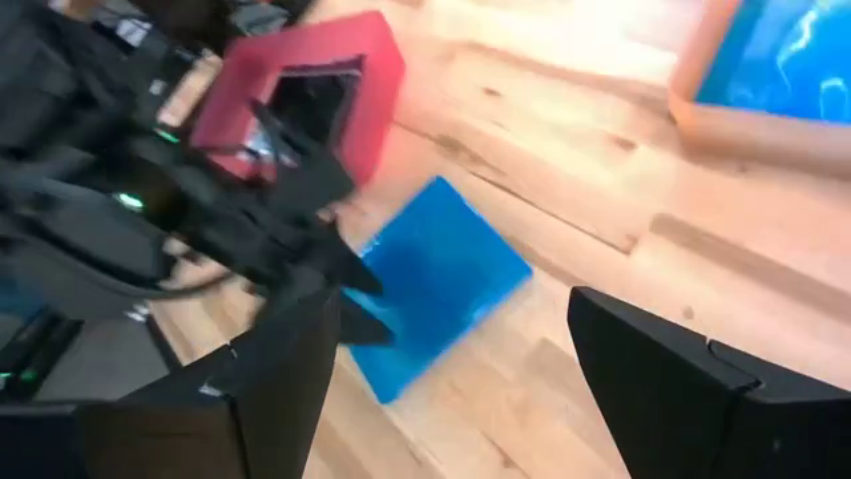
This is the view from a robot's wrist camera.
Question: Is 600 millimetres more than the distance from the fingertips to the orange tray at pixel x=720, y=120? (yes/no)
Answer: yes

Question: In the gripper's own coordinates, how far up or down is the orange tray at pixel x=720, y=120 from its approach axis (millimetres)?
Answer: up: 27 millimetres

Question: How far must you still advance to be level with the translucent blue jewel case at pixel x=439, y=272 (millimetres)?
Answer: 265 millimetres

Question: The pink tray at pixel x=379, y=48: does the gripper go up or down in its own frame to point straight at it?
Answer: up

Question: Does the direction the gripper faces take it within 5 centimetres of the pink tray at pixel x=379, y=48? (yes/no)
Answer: no

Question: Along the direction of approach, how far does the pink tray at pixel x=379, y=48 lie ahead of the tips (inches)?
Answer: 16.1 inches

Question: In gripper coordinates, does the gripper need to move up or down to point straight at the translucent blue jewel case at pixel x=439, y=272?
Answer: down

